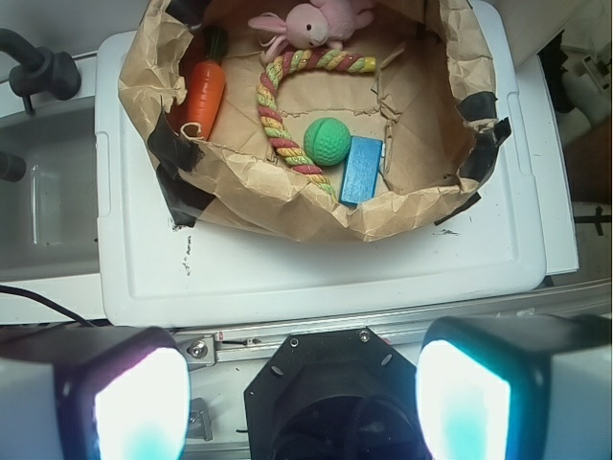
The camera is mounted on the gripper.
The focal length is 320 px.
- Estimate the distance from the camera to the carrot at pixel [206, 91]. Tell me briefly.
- It's roughly 28.7 centimeters from the lens.
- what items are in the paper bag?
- A toy carrot, a pink stuffed animal, a multicolored rope, a green ball and a blue block.
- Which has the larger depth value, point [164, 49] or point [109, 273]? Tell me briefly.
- Point [109, 273] is further.
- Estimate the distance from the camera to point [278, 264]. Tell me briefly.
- Estimated at 29.5 centimeters.
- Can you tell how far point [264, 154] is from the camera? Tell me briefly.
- 29.7 centimeters, roughly.
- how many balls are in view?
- just one
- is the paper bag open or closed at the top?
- open
